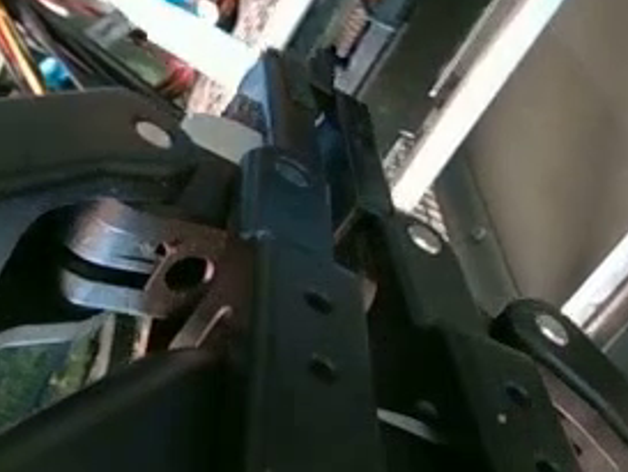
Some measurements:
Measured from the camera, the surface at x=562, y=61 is 28 centimetres away.
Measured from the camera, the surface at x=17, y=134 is 10 centimetres away.
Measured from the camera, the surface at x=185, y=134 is 12 centimetres away.
